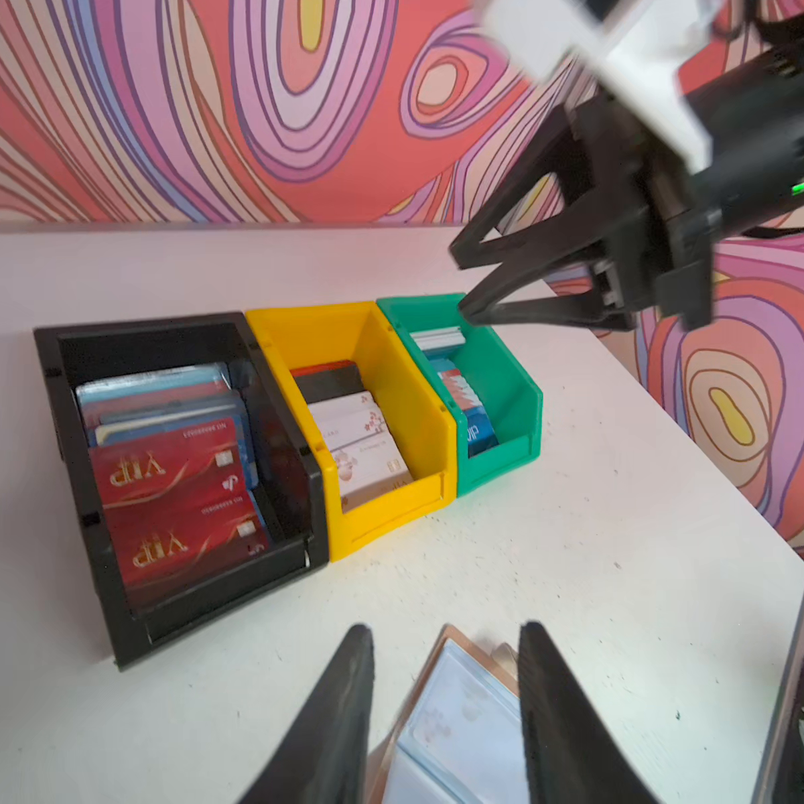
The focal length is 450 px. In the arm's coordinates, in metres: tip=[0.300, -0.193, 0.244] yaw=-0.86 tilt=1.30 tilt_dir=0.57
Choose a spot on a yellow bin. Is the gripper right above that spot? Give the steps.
Yellow bin: pixel (390, 514)
Where the gripper would land: (253, 794)
Error right in the picture ≈ 0.048 m
Error up in the picture ≈ 0.150 m
Picture right, in the arm's axes = (cos(yaw), sin(yaw)) = (cos(-0.86), sin(-0.86)) = (0.652, -0.758)
Picture up, in the arm's axes = (-sin(yaw), cos(yaw)) = (0.758, 0.652)
Move = error right × picture right + error up × picture up = 0.048 × (0.652, -0.758) + 0.150 × (0.758, 0.652) = (0.145, 0.061) m
New position = tip + move = (0.300, -0.193) + (0.145, 0.061) = (0.445, -0.132) m
Distance to move = √(0.145² + 0.061²) = 0.157 m
Lined up (within 0.02 m)? 0.157 ≥ 0.02, so no
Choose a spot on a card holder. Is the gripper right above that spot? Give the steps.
Card holder: pixel (460, 709)
Where the gripper would land: (253, 794)
Error right in the picture ≈ 0.121 m
Error up in the picture ≈ 0.045 m
Picture right, in the arm's axes = (cos(yaw), sin(yaw)) = (cos(-0.86), sin(-0.86)) = (0.652, -0.758)
Picture up, in the arm's axes = (-sin(yaw), cos(yaw)) = (0.758, 0.652)
Move = error right × picture right + error up × picture up = 0.121 × (0.652, -0.758) + 0.045 × (0.758, 0.652) = (0.113, -0.062) m
New position = tip + move = (0.300, -0.193) + (0.113, -0.062) = (0.413, -0.255) m
Distance to move = √(0.113² + (-0.062)²) = 0.129 m
Lined up (within 0.02 m)? 0.129 ≥ 0.02, so no
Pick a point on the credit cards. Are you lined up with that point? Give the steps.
Credit cards: pixel (174, 487)
Where the gripper would land: (253, 794)
Error right in the picture ≈ -0.097 m
Error up in the picture ≈ 0.145 m
Picture right, in the arm's axes = (cos(yaw), sin(yaw)) = (cos(-0.86), sin(-0.86)) = (0.652, -0.758)
Picture up, in the arm's axes = (-sin(yaw), cos(yaw)) = (0.758, 0.652)
Move = error right × picture right + error up × picture up = -0.097 × (0.652, -0.758) + 0.145 × (0.758, 0.652) = (0.047, 0.168) m
New position = tip + move = (0.300, -0.193) + (0.047, 0.168) = (0.347, -0.025) m
Distance to move = √(0.047² + 0.168²) = 0.174 m
Lined up (within 0.02 m)? 0.174 ≥ 0.02, so no
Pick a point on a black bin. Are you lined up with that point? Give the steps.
Black bin: pixel (76, 348)
Where the gripper would land: (253, 794)
Error right in the picture ≈ -0.174 m
Error up in the picture ≈ 0.190 m
Picture right, in the arm's axes = (cos(yaw), sin(yaw)) = (cos(-0.86), sin(-0.86)) = (0.652, -0.758)
Picture up, in the arm's axes = (-sin(yaw), cos(yaw)) = (0.758, 0.652)
Move = error right × picture right + error up × picture up = -0.174 × (0.652, -0.758) + 0.190 × (0.758, 0.652) = (0.031, 0.256) m
New position = tip + move = (0.300, -0.193) + (0.031, 0.256) = (0.331, 0.063) m
Distance to move = √(0.031² + 0.256²) = 0.258 m
Lined up (within 0.02 m)? 0.258 ≥ 0.02, so no
